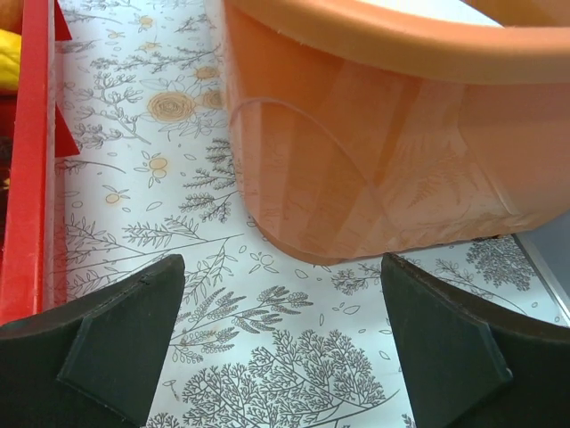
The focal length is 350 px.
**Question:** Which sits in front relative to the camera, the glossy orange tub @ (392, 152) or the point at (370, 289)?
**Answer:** In the depth comparison of the glossy orange tub @ (392, 152) and the point at (370, 289), the closer one is the glossy orange tub @ (392, 152).

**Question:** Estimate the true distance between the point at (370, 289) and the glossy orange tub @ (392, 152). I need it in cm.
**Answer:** From the point at (370, 289) to the glossy orange tub @ (392, 152) it is 11.4 cm.

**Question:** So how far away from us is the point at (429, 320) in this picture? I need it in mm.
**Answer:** The depth of the point at (429, 320) is 99 mm.

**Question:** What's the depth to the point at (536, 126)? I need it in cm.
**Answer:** From the lens, the point at (536, 126) is about 14.1 cm away.

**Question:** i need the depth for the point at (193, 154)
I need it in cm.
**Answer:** The point at (193, 154) is at a depth of 27.1 cm.

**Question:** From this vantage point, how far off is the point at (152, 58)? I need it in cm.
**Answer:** The point at (152, 58) lies at roughly 33.2 cm from the camera.

